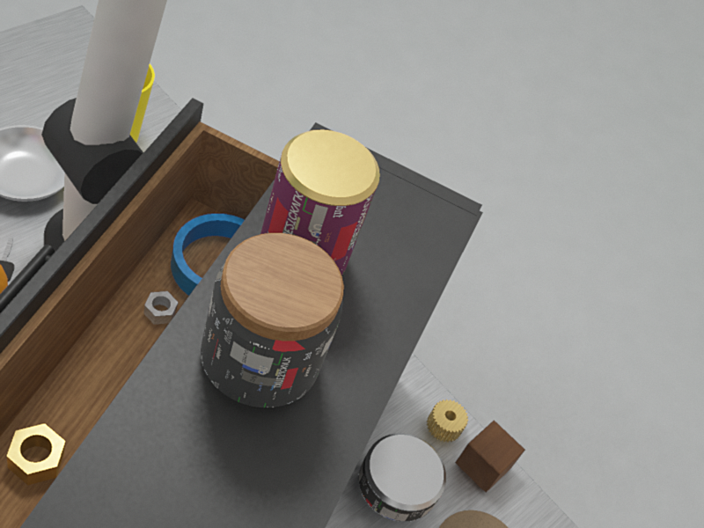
Measure how much further back the bowl seen at (x=27, y=165) is relative to the can seen at (x=402, y=477). [cm] Round it. Don't use digits.
seventeen centimetres
how far the can seen at (x=402, y=477) from the bowl seen at (x=27, y=165)
[cm] Round it. Don't use digits.
fifty-six centimetres
How much distance separates the camera from the gear seen at (x=447, y=421)? [cm] Round it. Don't use digits.
one hundred ten centimetres
How much larger is the depth of point (x=49, y=168) than that of point (x=254, y=290)? [cm] Round it. Don't use digits.
fifty-two centimetres
Distance, point (x=254, y=290) to the gear seen at (x=447, y=421)? [cm] Round it. Don't use digits.
forty-seven centimetres
Estimate the distance from the camera to point (x=316, y=6). [cm] Round it. Don't use digits.
two hundred fifty-seven centimetres
